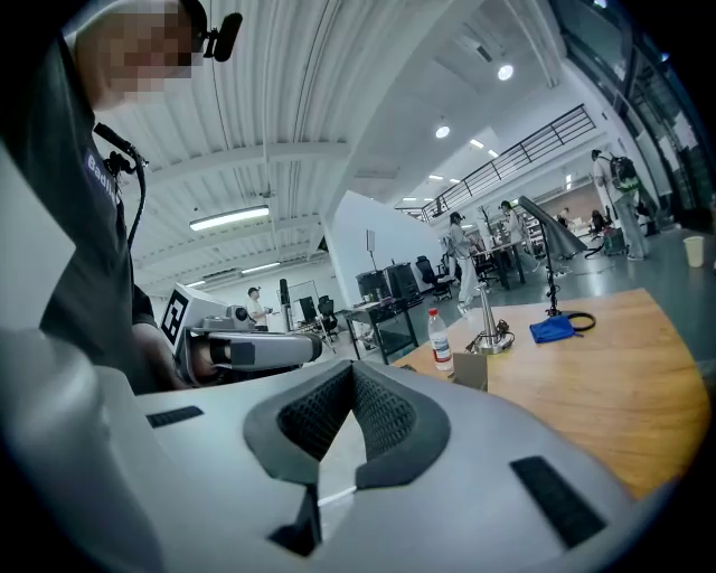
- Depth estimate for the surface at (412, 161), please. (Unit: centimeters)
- 337.7 cm
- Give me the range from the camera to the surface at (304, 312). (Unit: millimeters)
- 3189 mm
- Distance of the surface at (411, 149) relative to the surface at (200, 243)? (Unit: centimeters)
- 475.5 cm
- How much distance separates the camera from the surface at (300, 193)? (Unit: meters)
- 2.559 m
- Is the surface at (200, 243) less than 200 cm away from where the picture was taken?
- No
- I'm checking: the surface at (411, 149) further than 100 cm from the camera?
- Yes
